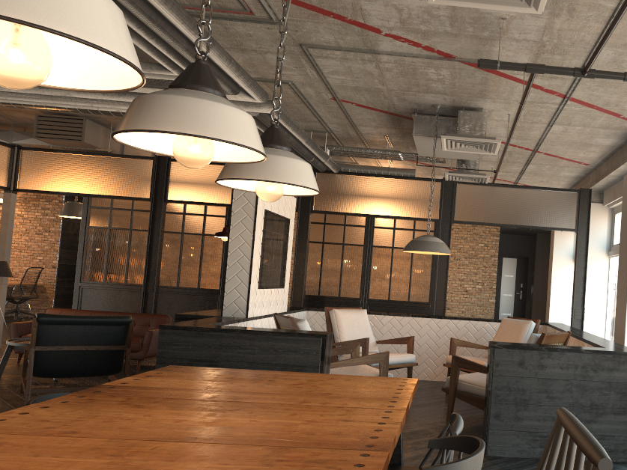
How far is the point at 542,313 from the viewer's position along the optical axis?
14.3 m

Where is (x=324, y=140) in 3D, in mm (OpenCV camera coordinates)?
(173, -1294, 8913)

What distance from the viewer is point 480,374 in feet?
17.8

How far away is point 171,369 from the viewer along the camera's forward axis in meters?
3.07

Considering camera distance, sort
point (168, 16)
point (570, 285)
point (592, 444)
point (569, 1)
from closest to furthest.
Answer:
point (592, 444)
point (569, 1)
point (168, 16)
point (570, 285)

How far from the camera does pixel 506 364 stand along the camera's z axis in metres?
4.38

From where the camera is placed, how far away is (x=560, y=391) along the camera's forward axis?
428 cm

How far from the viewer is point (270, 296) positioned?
264 inches

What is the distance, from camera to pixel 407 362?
679 cm

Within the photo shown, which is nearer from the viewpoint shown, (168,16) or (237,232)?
(168,16)

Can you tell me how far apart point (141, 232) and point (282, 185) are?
340 inches

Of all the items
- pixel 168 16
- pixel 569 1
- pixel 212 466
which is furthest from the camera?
pixel 168 16

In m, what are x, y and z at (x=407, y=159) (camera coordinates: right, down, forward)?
(1.24, -1.03, 8.43)

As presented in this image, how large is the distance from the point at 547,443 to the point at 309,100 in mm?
6198

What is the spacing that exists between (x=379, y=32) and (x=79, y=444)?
3.80 m

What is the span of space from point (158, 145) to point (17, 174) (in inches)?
346

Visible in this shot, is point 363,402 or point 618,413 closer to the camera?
point 363,402

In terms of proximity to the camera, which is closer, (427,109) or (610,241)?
(427,109)

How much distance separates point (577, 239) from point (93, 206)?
24.1 ft

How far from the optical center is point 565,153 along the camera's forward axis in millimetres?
7773

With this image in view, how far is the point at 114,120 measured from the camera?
931cm

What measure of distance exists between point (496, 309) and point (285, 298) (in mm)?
9585

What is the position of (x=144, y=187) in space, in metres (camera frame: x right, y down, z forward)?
(-2.19, -0.64, 9.64)
